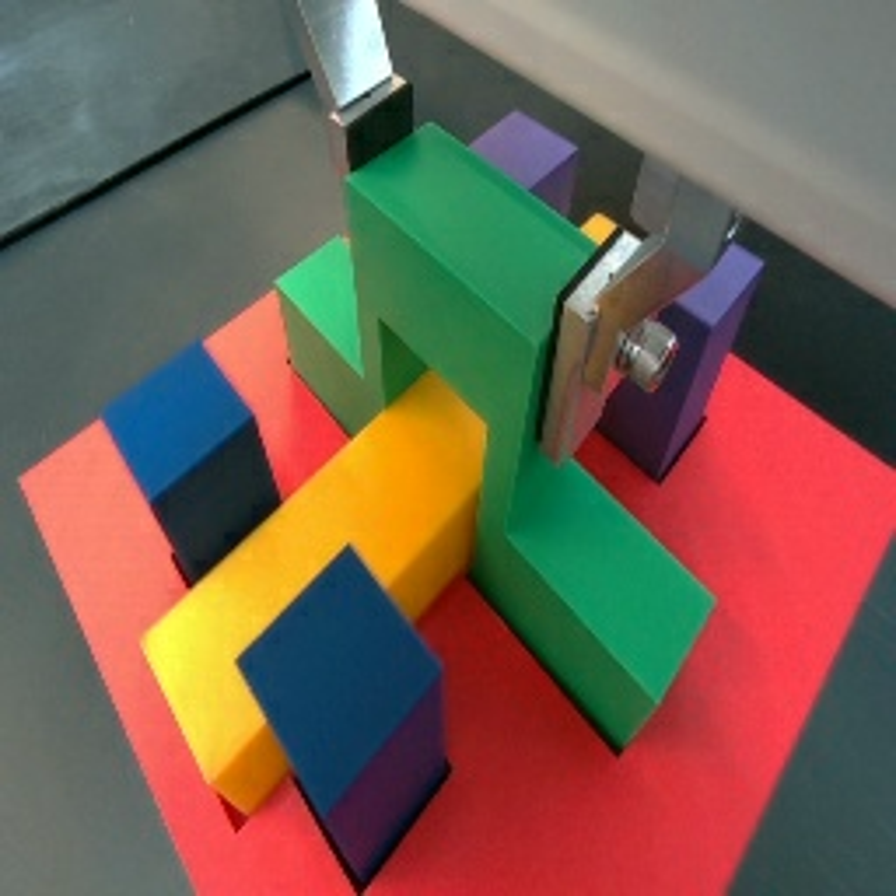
> Is the blue block at (x=351, y=691) to the right of the red board at (x=785, y=519) or to the left of it, in the image?
Left.
> If the gripper picked up the blue block at (x=351, y=691), would it bring it closer to the camera or farther from the camera to place it at the red board at (x=785, y=519)?
Farther.
> On the screen, to get to the red board at (x=785, y=519), which vertical direction does the blue block at (x=351, y=691) need to take?
Up.
